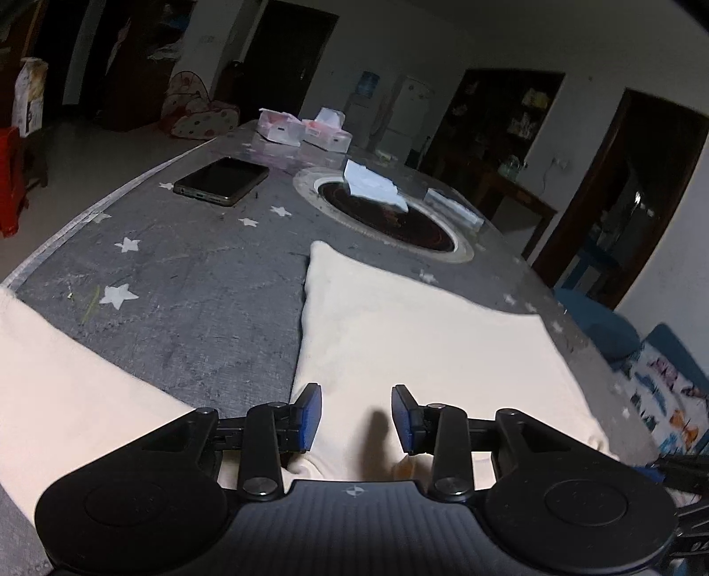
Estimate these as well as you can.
Prompt: what's the gap in depth from point (408, 543) to the shirt at pixel (420, 337)
(A) 207 mm
(B) 46 mm
(C) 22 mm
(D) 98 mm
Response: A

Prompt: How far into the scene is the round dark cooktop at pixel (389, 213), counting from the camera?
(A) 304 mm
(B) 528 mm
(C) 1588 mm
(D) 916 mm
Response: B

Prompt: Roughly how much farther back than the phone at pixel (222, 180) is the white tissue at pixel (374, 182)?
(A) 40 mm
(B) 75 mm
(C) 264 mm
(D) 141 mm
Response: C

